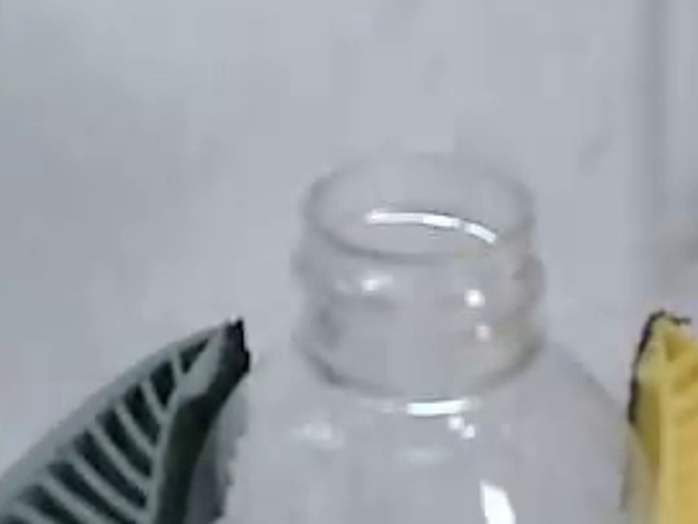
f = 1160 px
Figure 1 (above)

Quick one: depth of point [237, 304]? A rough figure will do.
210 mm

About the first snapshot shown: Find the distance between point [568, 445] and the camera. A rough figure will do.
107 mm

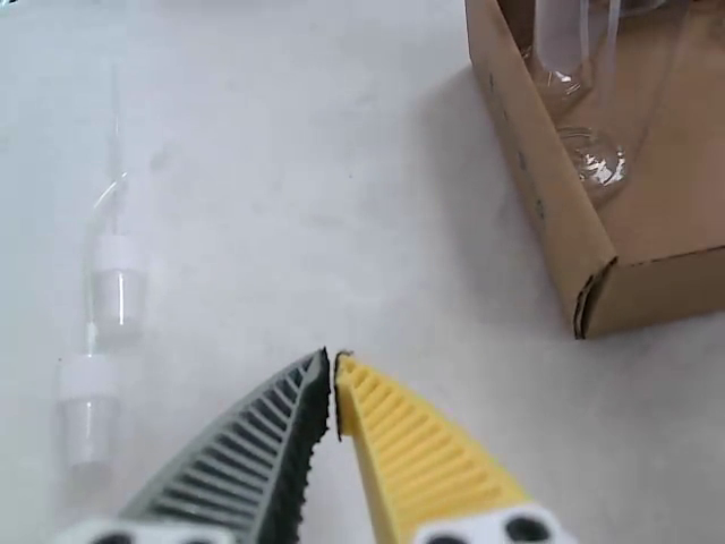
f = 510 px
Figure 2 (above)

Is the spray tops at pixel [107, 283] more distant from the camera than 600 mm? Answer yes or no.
No

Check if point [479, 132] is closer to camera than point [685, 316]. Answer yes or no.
No

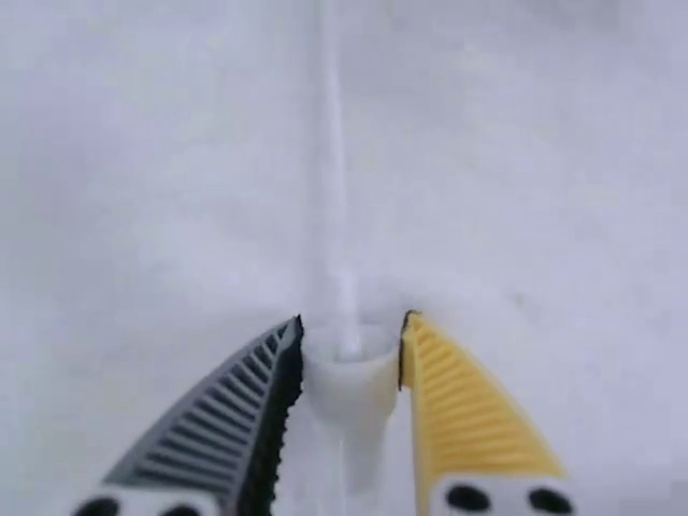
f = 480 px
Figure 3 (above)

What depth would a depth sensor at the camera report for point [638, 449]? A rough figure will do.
161 mm

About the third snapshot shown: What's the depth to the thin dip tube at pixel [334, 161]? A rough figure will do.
141 mm

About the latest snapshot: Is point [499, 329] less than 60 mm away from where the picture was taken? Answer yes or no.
No

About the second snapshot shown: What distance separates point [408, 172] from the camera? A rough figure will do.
274 mm

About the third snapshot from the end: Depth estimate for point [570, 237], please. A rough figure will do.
205 mm

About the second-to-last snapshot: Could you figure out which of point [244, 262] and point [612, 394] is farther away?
Point [244, 262]

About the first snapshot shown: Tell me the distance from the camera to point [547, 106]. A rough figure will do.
204 mm

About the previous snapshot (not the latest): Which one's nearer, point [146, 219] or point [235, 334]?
Point [235, 334]

